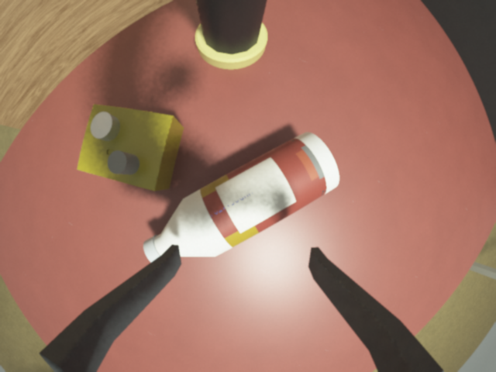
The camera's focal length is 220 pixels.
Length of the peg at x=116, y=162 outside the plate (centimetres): 3
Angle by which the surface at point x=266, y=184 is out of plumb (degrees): 75
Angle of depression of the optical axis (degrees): 85
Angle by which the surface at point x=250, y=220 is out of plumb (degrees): 67
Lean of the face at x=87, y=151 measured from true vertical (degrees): 90
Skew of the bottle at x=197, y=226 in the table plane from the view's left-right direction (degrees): 29
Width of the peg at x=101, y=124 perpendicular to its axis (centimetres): 3
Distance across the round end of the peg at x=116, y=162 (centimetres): 2
